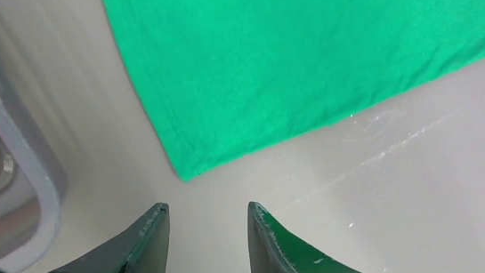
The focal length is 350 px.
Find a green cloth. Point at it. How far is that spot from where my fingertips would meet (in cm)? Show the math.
Where the fingertips would meet: pixel (206, 211), depth ≈ 14.9 cm
Green cloth: pixel (252, 50), depth ≈ 27.7 cm
Forward = object depth − fingertip depth = 27.7 − 14.9 = 12.8 cm
Right of the fingertips ≈ 3.7 cm
Down from the fingertips ≈ -11.2 cm
Straight-line distance = √(forward² + right² + down²) = √(12.8² + 3.7² + (-11.2)²) = 17.4 cm
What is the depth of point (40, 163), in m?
0.208
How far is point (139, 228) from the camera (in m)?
0.112
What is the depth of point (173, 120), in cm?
28.6
